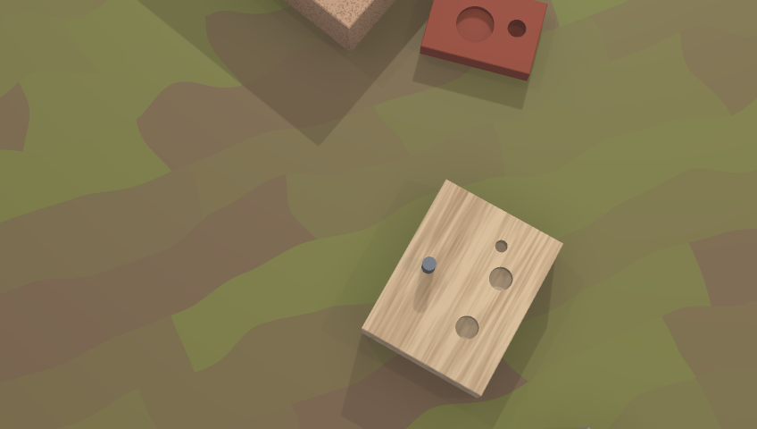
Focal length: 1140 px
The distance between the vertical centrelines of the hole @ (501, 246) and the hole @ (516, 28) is 0.15 meters.
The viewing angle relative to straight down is 11°.
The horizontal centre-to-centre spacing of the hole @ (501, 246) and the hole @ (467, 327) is 0.05 meters.
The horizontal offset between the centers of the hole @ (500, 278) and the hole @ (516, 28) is 0.16 meters.
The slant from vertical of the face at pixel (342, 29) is 1°.
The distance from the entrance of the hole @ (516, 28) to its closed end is 0.01 meters.
